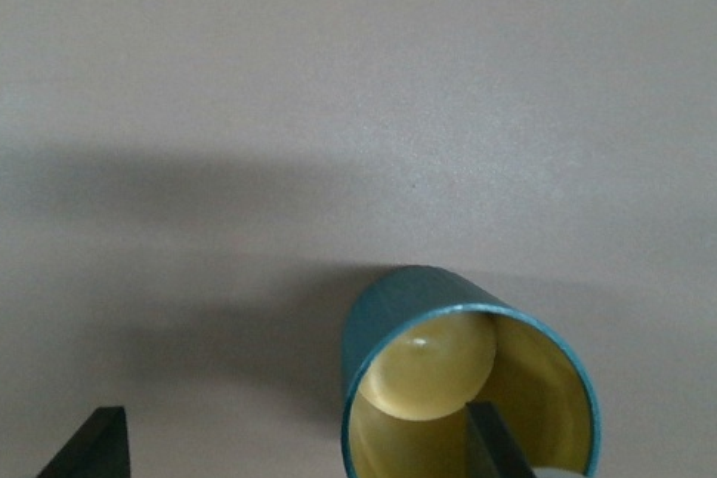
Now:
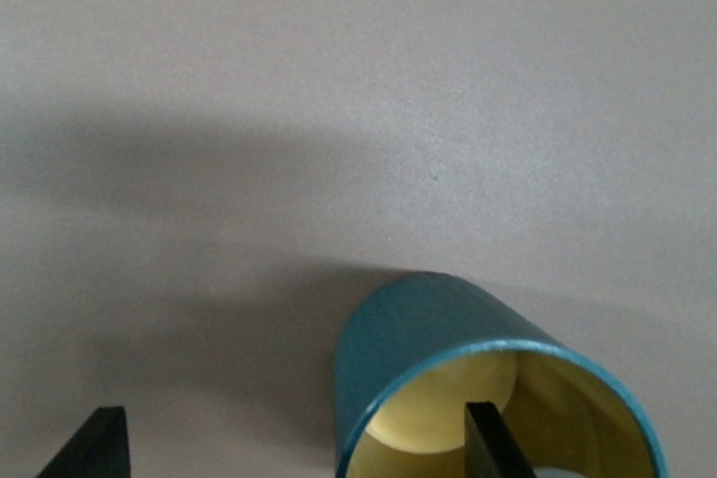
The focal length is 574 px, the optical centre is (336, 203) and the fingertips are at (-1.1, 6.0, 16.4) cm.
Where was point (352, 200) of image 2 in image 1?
[345, 210]
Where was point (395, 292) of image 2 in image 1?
[386, 284]
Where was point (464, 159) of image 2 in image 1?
[436, 168]
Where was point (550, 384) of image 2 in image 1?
[520, 350]
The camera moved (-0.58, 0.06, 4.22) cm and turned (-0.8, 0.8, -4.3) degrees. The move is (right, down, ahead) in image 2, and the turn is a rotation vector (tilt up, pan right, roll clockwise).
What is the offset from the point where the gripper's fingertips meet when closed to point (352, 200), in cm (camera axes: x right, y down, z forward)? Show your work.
Match in image 1: (345, 210)
Lens distortion: small
Without the rotation = (345, 210) rotated by (0.8, -0.8, 4.3) degrees = (337, 202)
Shift in x = 337 − 352 = -15 px
Pixels from centre = 337 − 336 = 1 px
Depth = (focal length × move right − pixels from centre × move ahead) ÷ shift = (574 × (-0.58) − 1 × 4.22) ÷ (-15) = (-332.92 − 4.22) ÷ (-15) = -337.14 ÷ (-15) = 22.5 cm
Right of the camera = (x − centre x) × depth ÷ focal length = (352 − 336) × 22.5 ÷ 574 = 0.6 cm
Down from the camera = (y − centre y) × depth ÷ focal length = (200 − 203) × 22.5 ÷ 574 = -0.1 cm
Offset = (right, down, depth) − fingertips = (0.6, -0.1, 22.5) − (-1.1, 6.0, 16.4) = (1.7, -6.1, 6.1) cm
Between the fingers? no
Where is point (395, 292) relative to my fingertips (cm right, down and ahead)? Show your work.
Match in image 1: (386, 284)
Lens distortion: small
Without the rotation = (386, 284) rotated by (0.8, -0.8, 4.3) degrees = (372, 279)
Shift in x = 372 − 395 = -23 px
Pixels from centre = 372 − 336 = 36 px
Depth = (focal length × move right − pixels from centre × move ahead) ÷ shift = (574 × (-0.58) − 36 × 4.22) ÷ (-23) = (-332.92 − 151.92) ÷ (-23) = -484.84 ÷ (-23) = 21.1 cm
Right of the camera = (x − centre x) × depth ÷ focal length = (395 − 336) × 21.1 ÷ 574 = 2.2 cm
Down from the camera = (y − centre y) × depth ÷ focal length = (292 − 203) × 21.1 ÷ 574 = 3.3 cm
Offset = (right, down, depth) − fingertips = (2.2, 3.3, 21.1) − (-1.1, 6.0, 16.4) = (3.3, -2.7, 4.7) cm
Between the fingers? no
